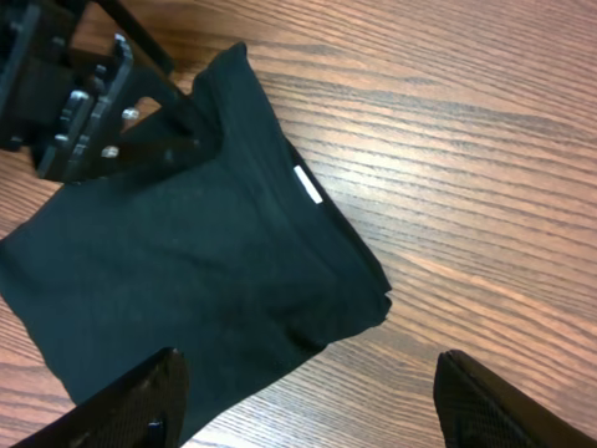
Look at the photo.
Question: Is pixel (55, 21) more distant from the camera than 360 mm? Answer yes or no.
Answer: no

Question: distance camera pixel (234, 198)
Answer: 285 mm

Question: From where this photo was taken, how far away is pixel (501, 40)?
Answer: 274 mm

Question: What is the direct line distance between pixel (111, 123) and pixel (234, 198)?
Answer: 120 mm

